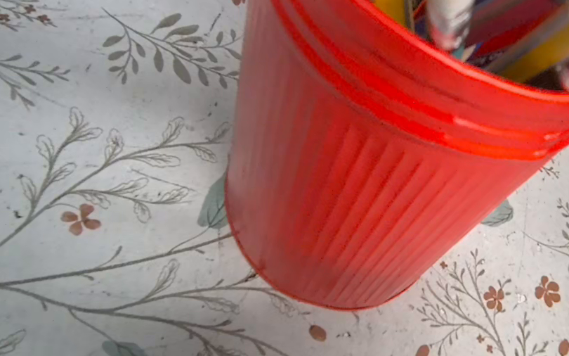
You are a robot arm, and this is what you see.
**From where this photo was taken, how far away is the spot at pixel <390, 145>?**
It's roughly 10.3 cm from the lens.

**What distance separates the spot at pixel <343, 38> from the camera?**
It's about 9.1 cm away.

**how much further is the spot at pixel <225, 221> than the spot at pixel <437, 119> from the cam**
13.6 cm behind.

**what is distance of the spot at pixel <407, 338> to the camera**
21.3 cm, roughly.

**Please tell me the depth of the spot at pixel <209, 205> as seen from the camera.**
It's about 23.0 cm away.

